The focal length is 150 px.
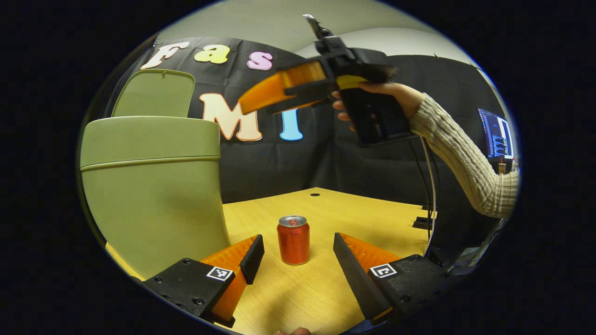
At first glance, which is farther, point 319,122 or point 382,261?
point 319,122

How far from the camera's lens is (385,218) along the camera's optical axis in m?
0.395

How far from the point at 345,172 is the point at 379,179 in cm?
25.9

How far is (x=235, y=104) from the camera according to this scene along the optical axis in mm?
662

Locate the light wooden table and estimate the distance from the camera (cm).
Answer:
(354, 218), 44.0 cm

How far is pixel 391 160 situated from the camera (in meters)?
0.824

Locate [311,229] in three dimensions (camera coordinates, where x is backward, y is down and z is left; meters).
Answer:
(-0.398, 0.193, -0.046)

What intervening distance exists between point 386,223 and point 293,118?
0.821 meters

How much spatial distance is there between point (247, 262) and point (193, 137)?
0.137m

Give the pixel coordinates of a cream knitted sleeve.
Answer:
(465, 158)

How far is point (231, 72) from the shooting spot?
61.6cm

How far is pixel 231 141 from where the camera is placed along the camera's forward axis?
2.206ft

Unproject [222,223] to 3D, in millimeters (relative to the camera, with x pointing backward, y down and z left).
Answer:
(-162, 76, 93)

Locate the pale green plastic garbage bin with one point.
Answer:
(151, 186)

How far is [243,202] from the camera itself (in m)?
0.693

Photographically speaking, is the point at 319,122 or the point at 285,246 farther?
the point at 319,122

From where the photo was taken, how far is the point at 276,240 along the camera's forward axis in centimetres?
33.6

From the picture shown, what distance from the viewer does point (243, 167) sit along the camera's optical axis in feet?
2.372

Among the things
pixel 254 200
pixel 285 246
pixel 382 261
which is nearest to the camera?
pixel 382 261

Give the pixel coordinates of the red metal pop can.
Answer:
(293, 239)

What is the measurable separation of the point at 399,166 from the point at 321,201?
1.903 feet
